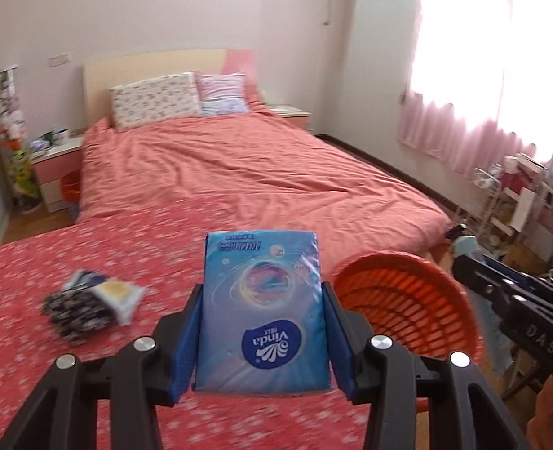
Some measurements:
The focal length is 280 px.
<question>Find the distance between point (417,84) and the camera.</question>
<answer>2.03 m</answer>
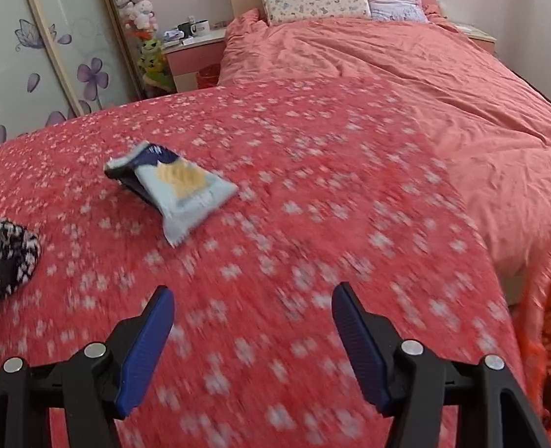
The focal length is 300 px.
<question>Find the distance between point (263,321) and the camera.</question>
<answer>0.15 m</answer>
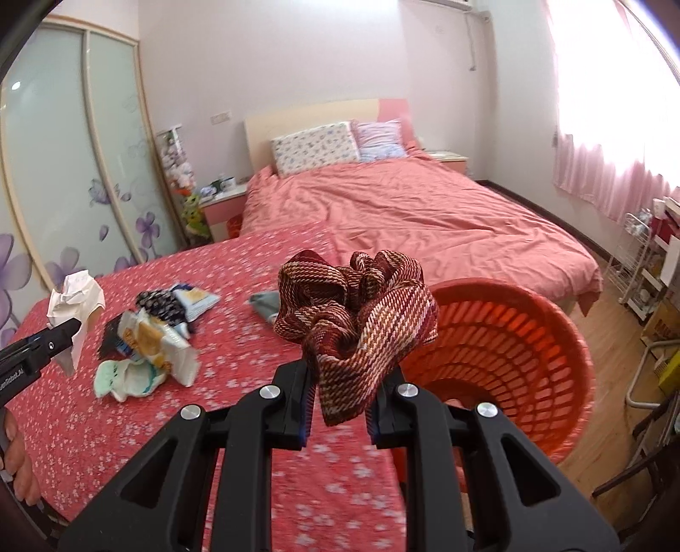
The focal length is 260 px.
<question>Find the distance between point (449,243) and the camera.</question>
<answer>0.85 m</answer>
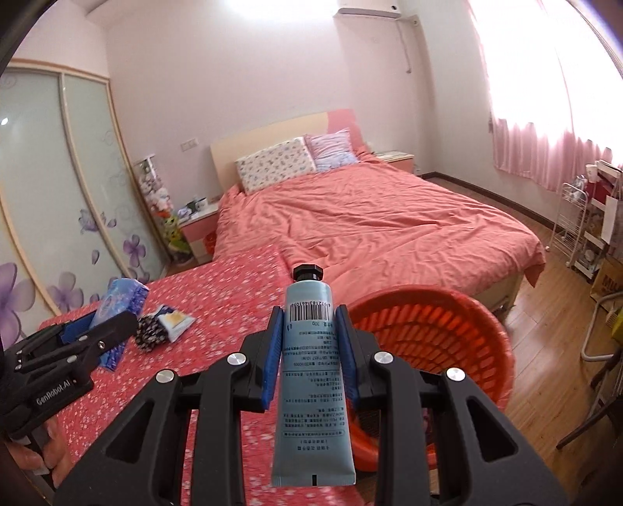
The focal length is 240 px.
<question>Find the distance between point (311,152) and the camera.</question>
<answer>2.07 m</answer>
